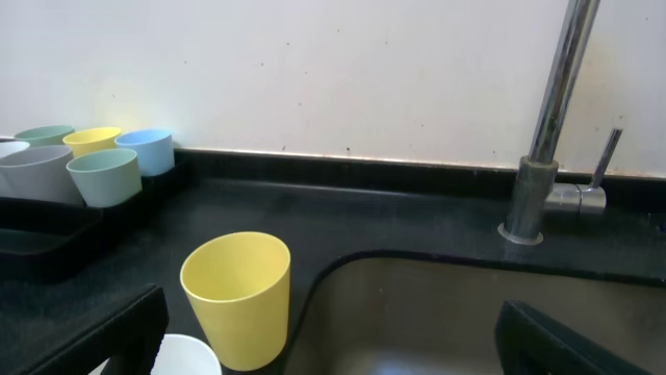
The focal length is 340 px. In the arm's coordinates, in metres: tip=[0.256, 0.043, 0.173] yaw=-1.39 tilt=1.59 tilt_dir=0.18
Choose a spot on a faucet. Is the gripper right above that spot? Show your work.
Faucet: at (551, 115)
Spot straight below the gripper: below the image
Gap right in the image ≈ 0.206 m
Gap up in the image ≈ 0.257 m
Image right, in the arm's axes = (cos(yaw), sin(yaw)) = (cos(-1.39), sin(-1.39)) = (0.180, -0.984)
Image up, in the arm's axes = (-sin(yaw), cos(yaw)) = (0.984, 0.180)
Move = gap right × image right + gap up × image up = 0.206 × (0.180, -0.984) + 0.257 × (0.984, 0.180) = (0.290, -0.156) m
New position = tip + move = (0.256, 0.043) + (0.290, -0.156) = (0.546, -0.113) m
Length of the move = √(0.290² + (-0.156)²) = 0.329 m
Lined up (within 0.02 m)? 0.329 ≥ 0.02, so no
